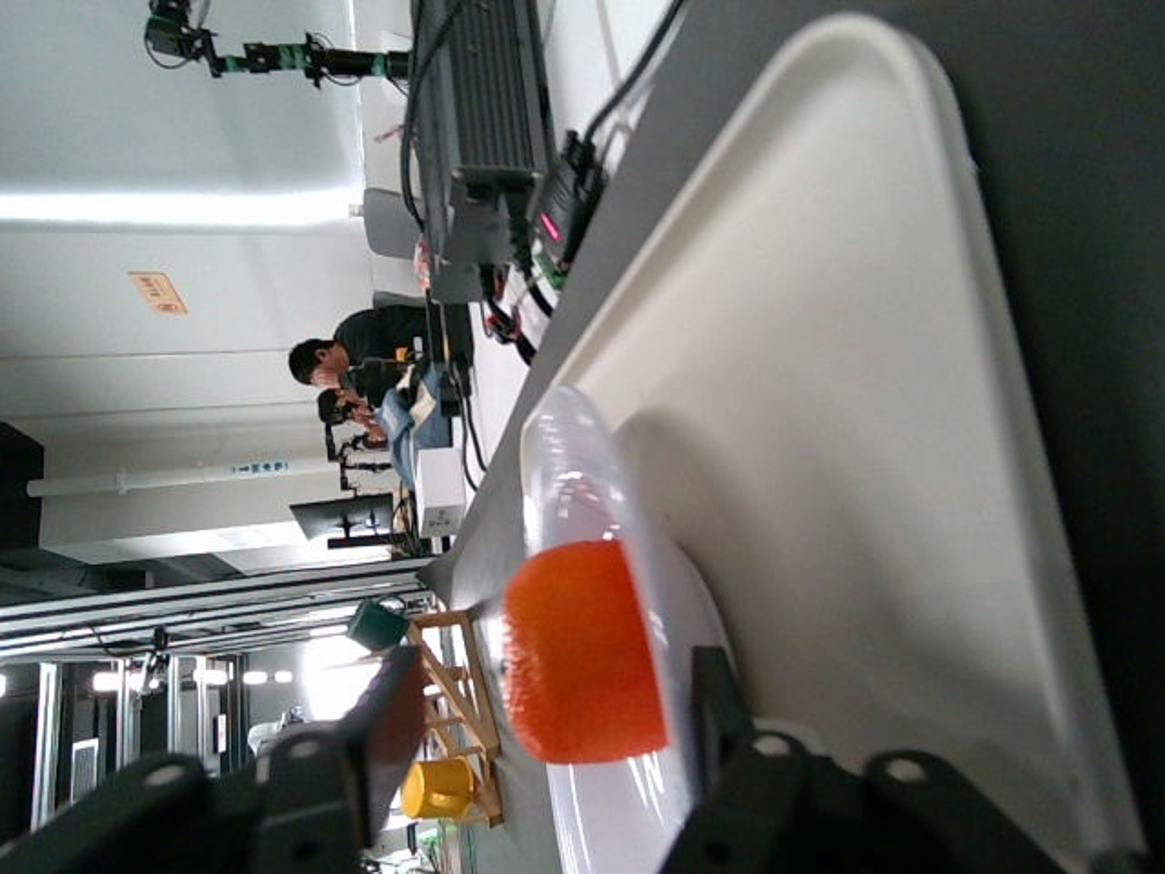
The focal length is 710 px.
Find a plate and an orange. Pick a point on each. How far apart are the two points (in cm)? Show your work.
Plate: pixel (621, 811), depth ≈ 30.5 cm
Orange: pixel (579, 678), depth ≈ 20.2 cm
Offset across the image ≈ 9.5 cm
Depth offset = 30.5 − 20.2 = 10.3 cm
Distance = √(offset across the image² + depth offset²) = √(9.5² + 10.3²) = 14.0 cm
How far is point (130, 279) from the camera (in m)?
3.47
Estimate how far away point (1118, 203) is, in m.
0.09
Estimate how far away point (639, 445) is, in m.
0.28
